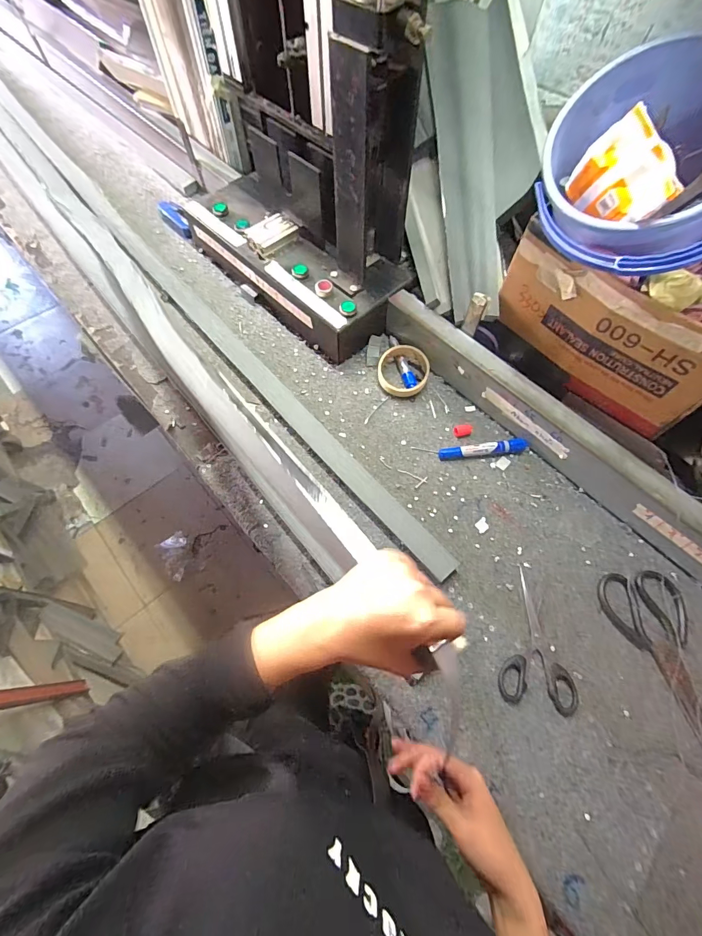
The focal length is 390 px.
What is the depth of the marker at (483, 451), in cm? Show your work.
Edge pixels: (437, 455), (528, 445)
Physical size across the line of sight ≈ 14.5 cm
Size in the image = √((528 - 437)² + (455 - 445)²) = 92 px
Depth = focal length · physical size / size in the image = 390 · 14.5 / 92 = 61.5 cm
